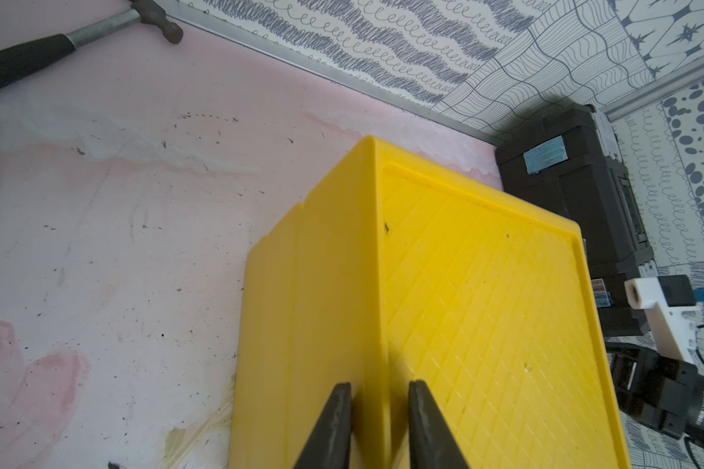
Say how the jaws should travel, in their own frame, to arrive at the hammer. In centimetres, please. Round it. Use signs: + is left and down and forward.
+26, -12, +21
